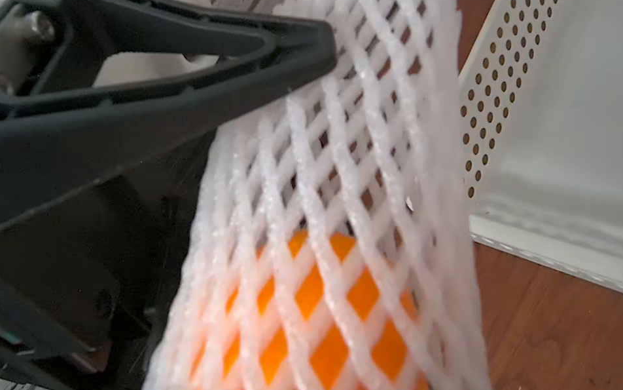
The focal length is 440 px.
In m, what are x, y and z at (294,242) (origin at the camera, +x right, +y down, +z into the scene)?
(-0.004, 0.008, 0.091)

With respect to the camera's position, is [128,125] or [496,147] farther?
[496,147]

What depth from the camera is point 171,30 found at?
0.368 ft

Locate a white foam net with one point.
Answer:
(345, 196)

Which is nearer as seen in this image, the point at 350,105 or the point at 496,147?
the point at 350,105

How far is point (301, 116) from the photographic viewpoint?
99 mm

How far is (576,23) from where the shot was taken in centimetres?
37.3

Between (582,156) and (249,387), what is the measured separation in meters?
0.330

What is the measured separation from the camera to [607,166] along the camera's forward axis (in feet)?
1.018

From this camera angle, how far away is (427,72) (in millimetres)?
98

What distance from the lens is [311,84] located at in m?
0.102

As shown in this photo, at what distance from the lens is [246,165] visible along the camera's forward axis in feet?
0.331

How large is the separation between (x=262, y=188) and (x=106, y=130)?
0.110 ft

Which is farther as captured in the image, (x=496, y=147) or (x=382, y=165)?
(x=496, y=147)

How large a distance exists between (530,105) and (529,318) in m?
0.166

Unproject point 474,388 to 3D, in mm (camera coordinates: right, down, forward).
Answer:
(29, 31, 83)

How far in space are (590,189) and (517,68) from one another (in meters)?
0.112

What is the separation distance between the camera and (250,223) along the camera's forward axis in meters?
0.095
